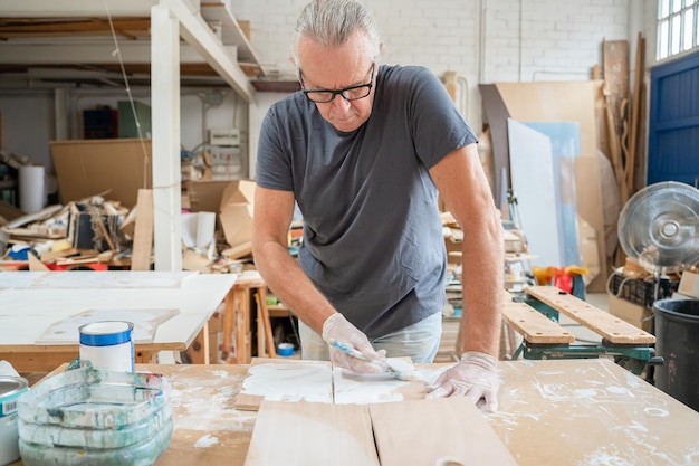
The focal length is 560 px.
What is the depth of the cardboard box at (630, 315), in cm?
433.6
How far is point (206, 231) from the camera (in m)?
4.332
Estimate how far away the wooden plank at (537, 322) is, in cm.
264.8
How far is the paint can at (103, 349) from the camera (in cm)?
108.1
